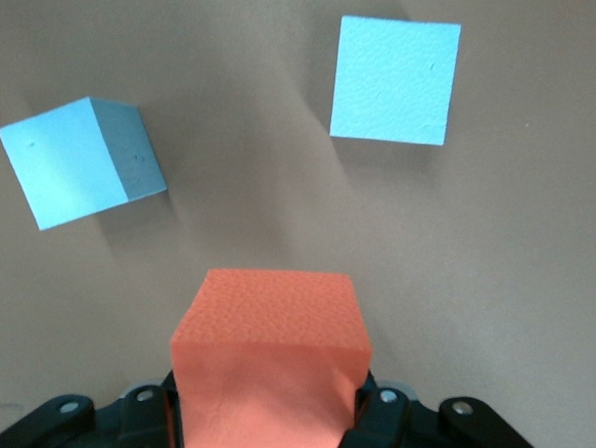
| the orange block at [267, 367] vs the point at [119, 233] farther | The point at [119, 233] |
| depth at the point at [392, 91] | 20.2 centimetres |
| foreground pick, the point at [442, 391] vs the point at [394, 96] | The point at [394, 96] |
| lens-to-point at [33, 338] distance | 31.9 centimetres |
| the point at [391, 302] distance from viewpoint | 29.0 centimetres |
